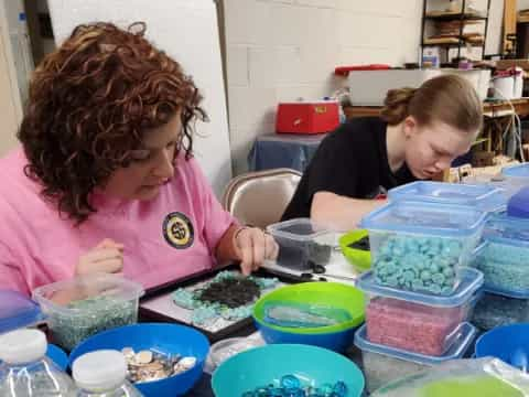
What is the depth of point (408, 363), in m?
0.62
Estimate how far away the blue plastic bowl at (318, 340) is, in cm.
69.8
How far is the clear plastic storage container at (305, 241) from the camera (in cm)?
108.0
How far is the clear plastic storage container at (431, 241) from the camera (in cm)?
61.4
